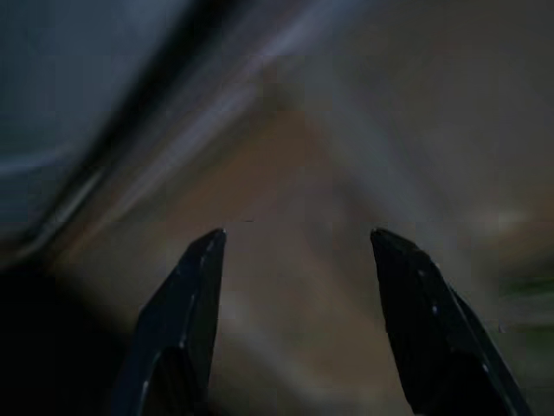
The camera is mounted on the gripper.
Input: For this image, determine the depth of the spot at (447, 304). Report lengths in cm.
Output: about 7.1 centimetres
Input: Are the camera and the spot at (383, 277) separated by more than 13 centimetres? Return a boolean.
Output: false
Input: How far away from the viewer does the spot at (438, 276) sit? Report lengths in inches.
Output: about 3.1 inches
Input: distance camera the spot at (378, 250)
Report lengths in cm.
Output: about 10.1 centimetres
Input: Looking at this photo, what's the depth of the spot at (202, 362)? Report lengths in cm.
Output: about 7.4 centimetres
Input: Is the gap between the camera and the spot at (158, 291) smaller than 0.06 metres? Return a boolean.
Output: false
